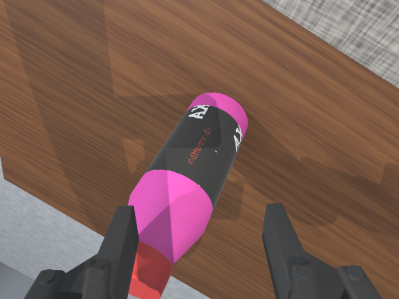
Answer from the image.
Prompt: Could you work out how far sideways the hand must move to line up with the bottle at column 183, row 188?
Response: Left 8 mm.

Prompt: Would the bottle at column 183, row 188 remain out ahead of the end effector after it moves 57 mm forward? Reply YES or NO.
Response: NO.

